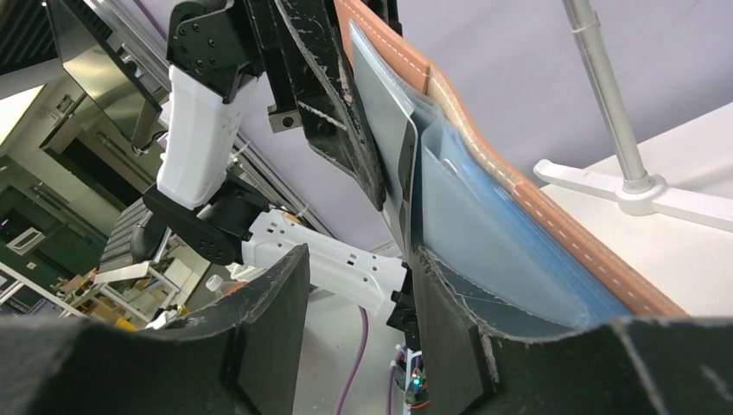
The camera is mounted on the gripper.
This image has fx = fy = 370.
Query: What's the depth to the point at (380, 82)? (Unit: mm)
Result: 121
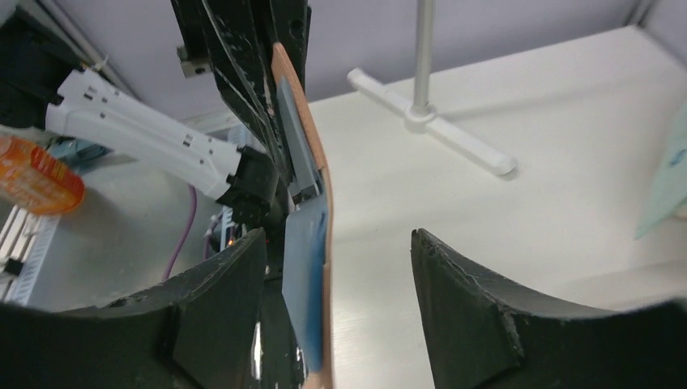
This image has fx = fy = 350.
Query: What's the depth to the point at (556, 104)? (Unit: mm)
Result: 602
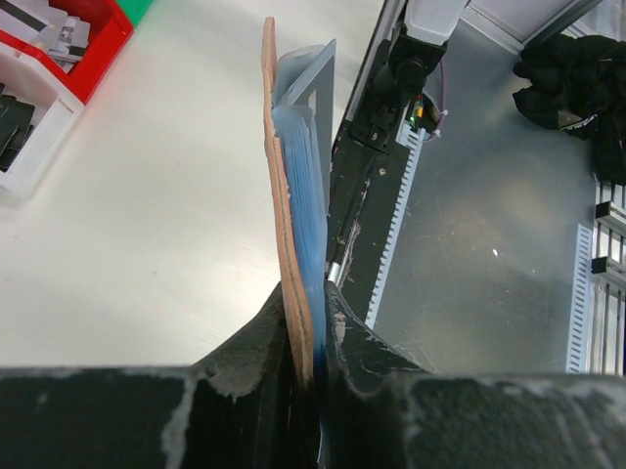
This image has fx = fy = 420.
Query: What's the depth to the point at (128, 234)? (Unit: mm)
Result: 465
